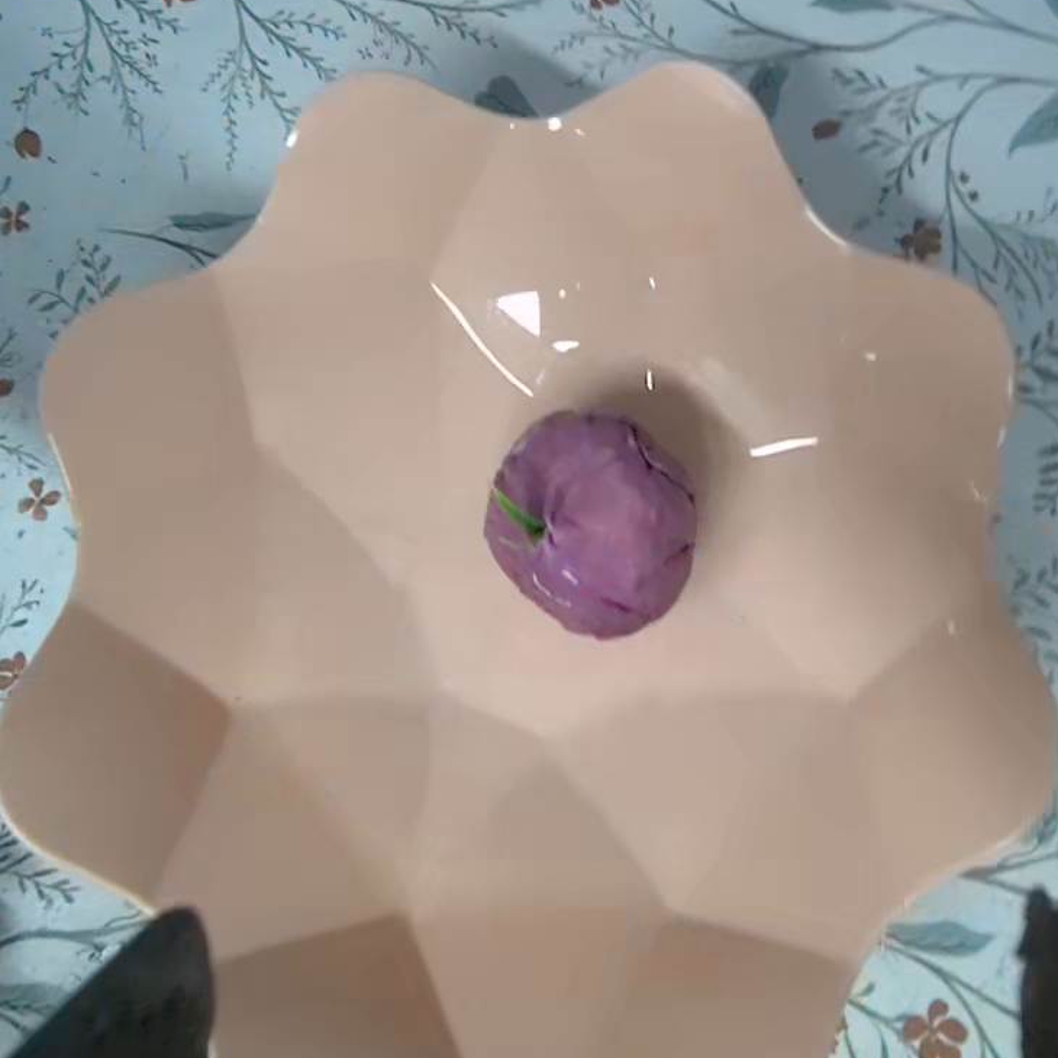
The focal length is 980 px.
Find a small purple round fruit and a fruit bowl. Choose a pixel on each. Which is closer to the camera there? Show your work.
Small purple round fruit: at (590, 526), depth ≈ 24.0 cm
Fruit bowl: at (336, 406), depth ≈ 28.6 cm
Compare the depths: 24.0 < 28.6
Closer: small purple round fruit
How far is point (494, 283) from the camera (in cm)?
29.1
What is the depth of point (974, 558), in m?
0.241
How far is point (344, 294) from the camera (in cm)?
28.2
